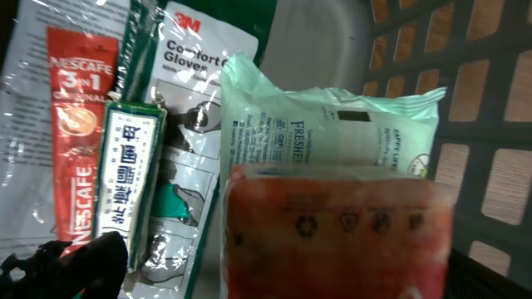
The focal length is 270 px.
**If a sheet slid horizontally across the camera's lens and covered the glossy red packet located at (81, 52) before the pale green printed plastic packet located at (312, 125), which side did it come in from, right or left?**
left

**A time-of-flight sensor at the camera times light round trips. Which gives the longer round trip: the pale green printed plastic packet located at (312, 125) or the glossy red packet located at (81, 52)?**
the glossy red packet

**If the glossy red packet located at (81, 52) and the pale green printed plastic packet located at (312, 125) were both pushed rightward across the camera's view, which of the pale green printed plastic packet located at (312, 125) or the glossy red packet located at (81, 52) would be in the lead?**
the pale green printed plastic packet

